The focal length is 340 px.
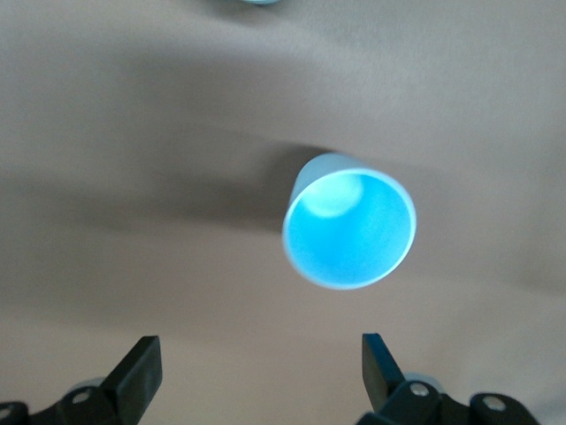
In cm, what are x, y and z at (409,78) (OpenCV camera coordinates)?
(8.8, -9.6, 24.1)

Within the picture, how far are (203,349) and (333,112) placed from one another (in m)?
0.253

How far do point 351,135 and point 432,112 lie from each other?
0.201 ft

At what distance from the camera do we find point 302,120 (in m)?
0.253

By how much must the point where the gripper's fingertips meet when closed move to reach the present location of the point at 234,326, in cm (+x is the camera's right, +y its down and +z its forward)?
(-3.7, 4.7, 16.2)

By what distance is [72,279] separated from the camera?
30.5 centimetres

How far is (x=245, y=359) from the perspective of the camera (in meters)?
0.342

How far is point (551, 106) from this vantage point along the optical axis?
0.815 feet

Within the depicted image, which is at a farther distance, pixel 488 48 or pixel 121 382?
pixel 488 48

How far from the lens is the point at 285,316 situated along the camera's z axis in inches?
12.67

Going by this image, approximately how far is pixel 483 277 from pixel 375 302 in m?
0.099

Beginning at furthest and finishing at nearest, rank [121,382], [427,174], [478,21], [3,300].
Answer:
[3,300] → [427,174] → [478,21] → [121,382]

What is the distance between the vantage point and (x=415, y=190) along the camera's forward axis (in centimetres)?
27.4

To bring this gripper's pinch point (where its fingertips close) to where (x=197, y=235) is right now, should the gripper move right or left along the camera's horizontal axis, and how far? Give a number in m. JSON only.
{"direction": "left", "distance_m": 0.063}

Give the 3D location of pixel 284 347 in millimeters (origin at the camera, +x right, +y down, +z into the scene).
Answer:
(-1, 132, 337)

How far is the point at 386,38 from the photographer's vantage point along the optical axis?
0.231 meters

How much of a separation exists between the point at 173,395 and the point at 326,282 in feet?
0.842

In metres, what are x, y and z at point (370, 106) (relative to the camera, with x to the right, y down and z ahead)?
(0.062, -0.078, 0.249)

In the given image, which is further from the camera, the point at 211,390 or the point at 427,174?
the point at 211,390

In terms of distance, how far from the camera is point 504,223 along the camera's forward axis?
28.6cm

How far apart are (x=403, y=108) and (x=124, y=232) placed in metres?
0.244

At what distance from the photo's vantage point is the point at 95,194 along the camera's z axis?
10.77 inches

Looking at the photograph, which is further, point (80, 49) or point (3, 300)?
point (3, 300)

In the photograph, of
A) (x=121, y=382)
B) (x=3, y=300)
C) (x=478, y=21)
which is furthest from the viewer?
(x=3, y=300)

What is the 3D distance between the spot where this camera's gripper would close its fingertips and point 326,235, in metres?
0.113

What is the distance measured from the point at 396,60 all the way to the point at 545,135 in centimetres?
13.0

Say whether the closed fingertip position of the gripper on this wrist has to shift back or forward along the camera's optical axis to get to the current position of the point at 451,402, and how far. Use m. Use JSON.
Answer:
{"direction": "back", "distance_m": 0.059}
